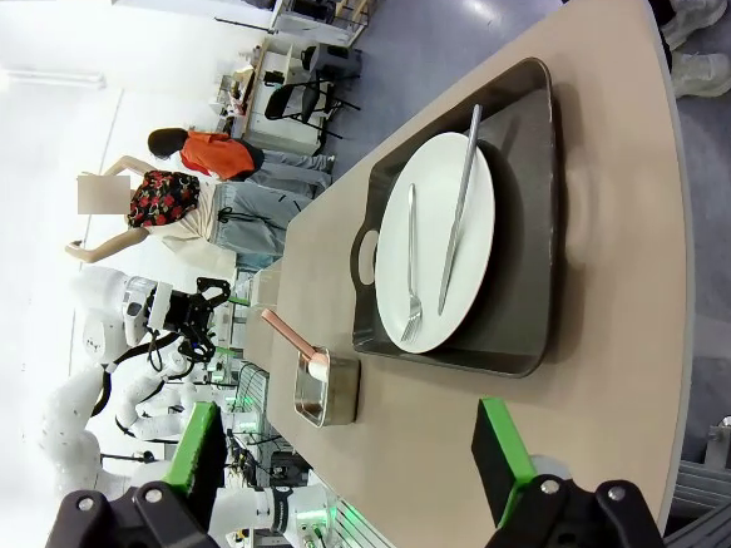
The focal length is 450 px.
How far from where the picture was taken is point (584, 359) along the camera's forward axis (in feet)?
1.027

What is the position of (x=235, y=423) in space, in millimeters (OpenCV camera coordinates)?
(-666, 759, 2173)

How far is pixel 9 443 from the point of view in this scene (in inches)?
139.39

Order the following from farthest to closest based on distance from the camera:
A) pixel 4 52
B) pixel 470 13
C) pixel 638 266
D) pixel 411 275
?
pixel 4 52 → pixel 470 13 → pixel 411 275 → pixel 638 266

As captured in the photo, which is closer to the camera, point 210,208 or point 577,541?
point 577,541

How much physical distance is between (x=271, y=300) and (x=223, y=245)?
368mm

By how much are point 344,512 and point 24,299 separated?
4559 mm

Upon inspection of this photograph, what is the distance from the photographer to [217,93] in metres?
4.606

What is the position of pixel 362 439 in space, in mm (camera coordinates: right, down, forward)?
(-3, 246, 646)

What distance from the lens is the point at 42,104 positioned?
4077mm

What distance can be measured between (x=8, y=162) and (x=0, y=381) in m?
2.414

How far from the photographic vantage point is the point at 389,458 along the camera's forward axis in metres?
0.565

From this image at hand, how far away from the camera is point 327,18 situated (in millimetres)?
3588

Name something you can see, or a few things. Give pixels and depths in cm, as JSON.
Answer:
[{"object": "tray", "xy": [527, 232], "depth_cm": 39.4}]

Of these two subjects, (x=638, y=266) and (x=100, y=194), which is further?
(x=100, y=194)

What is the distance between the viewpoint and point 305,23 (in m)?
3.588

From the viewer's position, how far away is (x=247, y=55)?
4.191 meters

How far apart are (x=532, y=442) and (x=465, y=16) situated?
7.590 feet
